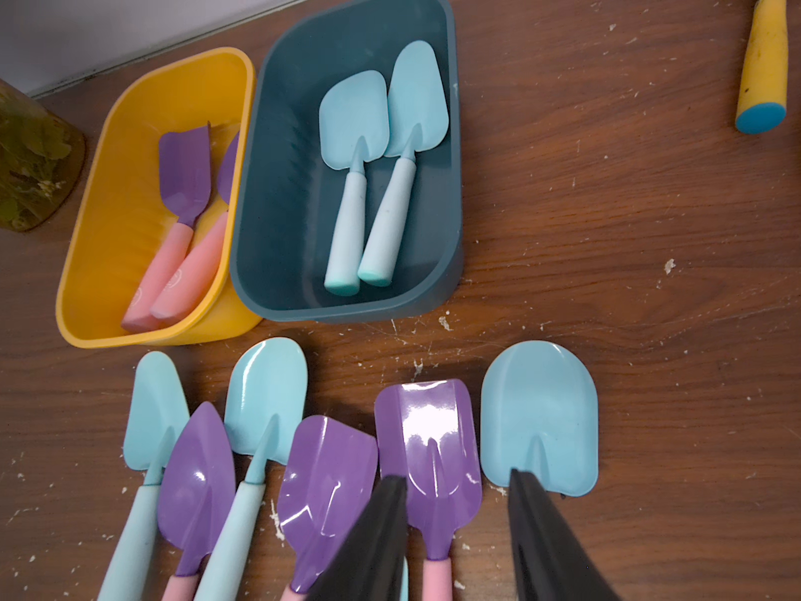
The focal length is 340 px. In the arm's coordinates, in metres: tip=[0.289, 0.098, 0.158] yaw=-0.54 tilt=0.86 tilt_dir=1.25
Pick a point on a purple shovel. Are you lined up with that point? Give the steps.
Purple shovel: pixel (428, 432)
Going straight down, the gripper lands at: (503, 465)
Gap right in the image ≈ -0.047 m
Gap up in the image ≈ 0.020 m
Image right, in the arm's axes = (cos(yaw), sin(yaw)) = (cos(-0.54), sin(-0.54)) = (0.858, -0.514)
Image up, in the arm's axes = (-sin(yaw), cos(yaw)) = (0.514, 0.858)
Move = gap right · image right + gap up · image up = -0.047 · (0.858, -0.514) + 0.020 · (0.514, 0.858) = (-0.030, 0.041) m
Goal = tip + move = (0.289, 0.098) + (-0.030, 0.041) = (0.259, 0.139) m
Length of the move = √((-0.030)² + 0.041²) = 0.051 m
Lined up (within 0.02 m)? 0.051 ≥ 0.02, so no
